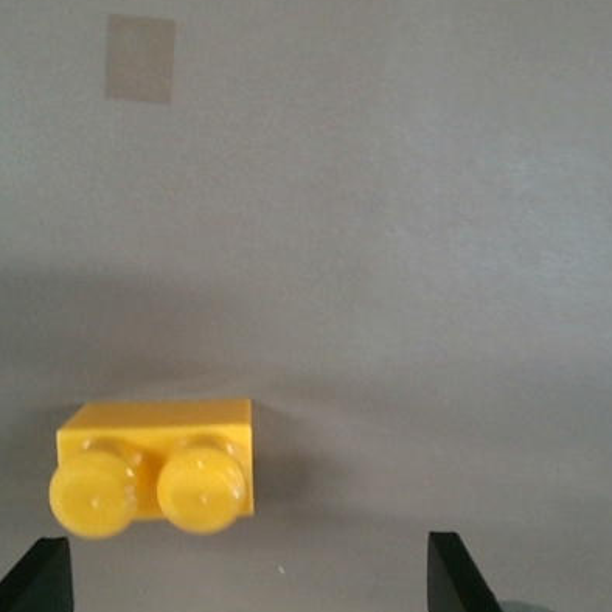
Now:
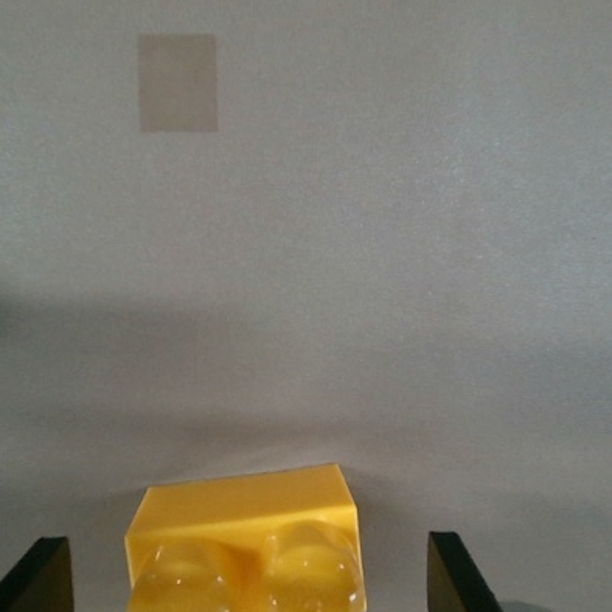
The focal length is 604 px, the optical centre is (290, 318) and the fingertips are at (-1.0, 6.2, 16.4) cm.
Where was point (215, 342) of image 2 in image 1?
[153, 285]
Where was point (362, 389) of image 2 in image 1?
[276, 336]
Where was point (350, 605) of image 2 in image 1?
[232, 499]
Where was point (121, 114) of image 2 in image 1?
[89, 81]
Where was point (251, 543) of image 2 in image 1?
[161, 446]
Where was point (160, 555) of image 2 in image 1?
[85, 448]
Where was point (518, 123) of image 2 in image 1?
[430, 122]
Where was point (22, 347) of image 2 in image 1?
out of view
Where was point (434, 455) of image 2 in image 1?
[333, 399]
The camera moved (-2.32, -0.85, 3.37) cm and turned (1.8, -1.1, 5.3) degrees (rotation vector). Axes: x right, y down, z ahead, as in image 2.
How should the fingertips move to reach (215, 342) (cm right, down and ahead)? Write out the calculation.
In image 1: (153, 285)
Lens distortion: small
Corrected for the turn = (153, 285) rotated by (-1.8, 1.1, -5.3) degrees = (164, 316)
Shift in x = 164 - 215 = -51 px
Pixels from centre = 164 - 290 = -126 px
Depth = (focal length * move right - pixels from centre * move ahead) / shift = (604 * (-2.32) - (-126) * 3.37) / (-51) = (-1401.28 - (-424.62)) / (-51) = -976.66 / (-51) = 19.2 cm
Right of the camera = (x - centre x) * depth / focal length = (215 - 290) * 19.2 / 604 = -2.4 cm
Down from the camera = (y - centre y) * depth / focal length = (342 - 318) * 19.2 / 604 = 0.8 cm
Offset = (right, down, depth) - fingertips = (-2.4, 0.8, 19.2) - (-1.0, 6.2, 16.4) = (-1.4, -5.4, 2.8) cm
Is that point where the fingertips would close? no
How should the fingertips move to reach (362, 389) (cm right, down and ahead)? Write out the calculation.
In image 1: (276, 336)
Lens distortion: small
Corrected for the turn = (276, 336) rotated by (-1.8, 1.1, -5.3) degrees = (290, 356)
Shift in x = 290 - 362 = -72 px
Pixels from centre = 290 - 290 = 0 px
Depth = (focal length * move right - pixels from centre * move ahead) / shift = (604 * (-2.32) - 0 * 3.37) / (-72) = (-1401.28 - 0) / (-72) = -1401.28 / (-72) = 19.5 cm
Right of the camera = (x - centre x) * depth / focal length = (362 - 290) * 19.5 / 604 = 2.3 cm
Down from the camera = (y - centre y) * depth / focal length = (389 - 318) * 19.5 / 604 = 2.3 cm
Offset = (right, down, depth) - fingertips = (2.3, 2.3, 19.5) - (-1.0, 6.2, 16.4) = (3.3, -3.9, 3.1) cm
Is that point where the fingertips would close? no
